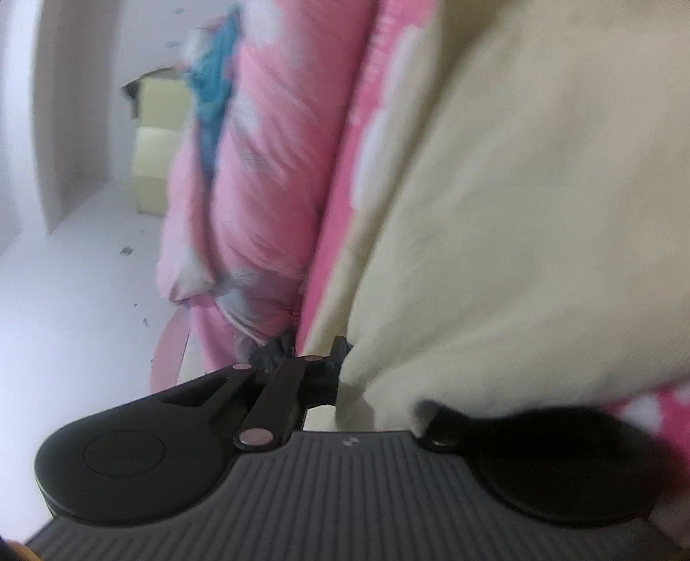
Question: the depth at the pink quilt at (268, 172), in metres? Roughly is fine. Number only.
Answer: 0.46

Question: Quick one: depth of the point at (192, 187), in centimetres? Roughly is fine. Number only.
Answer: 56

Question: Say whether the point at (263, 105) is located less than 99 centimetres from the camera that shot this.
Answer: yes

